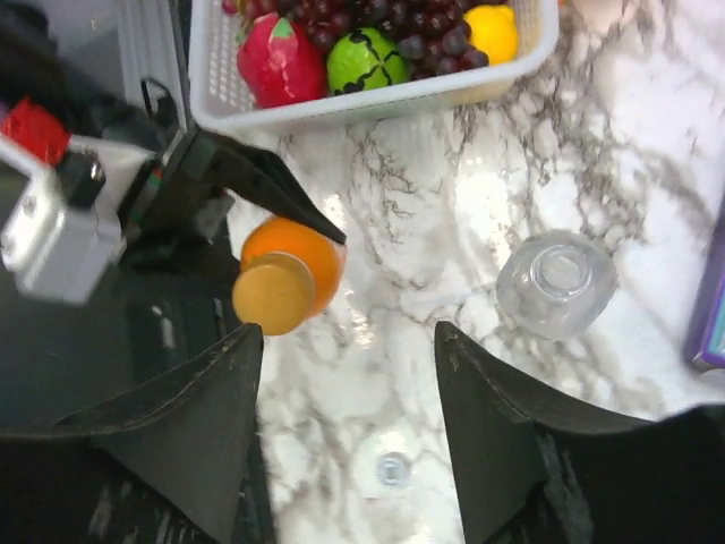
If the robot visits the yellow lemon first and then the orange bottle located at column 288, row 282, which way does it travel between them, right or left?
left
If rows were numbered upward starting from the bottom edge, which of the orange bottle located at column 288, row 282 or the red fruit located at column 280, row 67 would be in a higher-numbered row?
the red fruit
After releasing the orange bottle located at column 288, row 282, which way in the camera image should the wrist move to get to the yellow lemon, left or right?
right
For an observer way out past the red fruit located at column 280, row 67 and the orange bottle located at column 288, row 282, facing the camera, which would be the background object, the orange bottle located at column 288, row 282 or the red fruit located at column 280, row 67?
the orange bottle
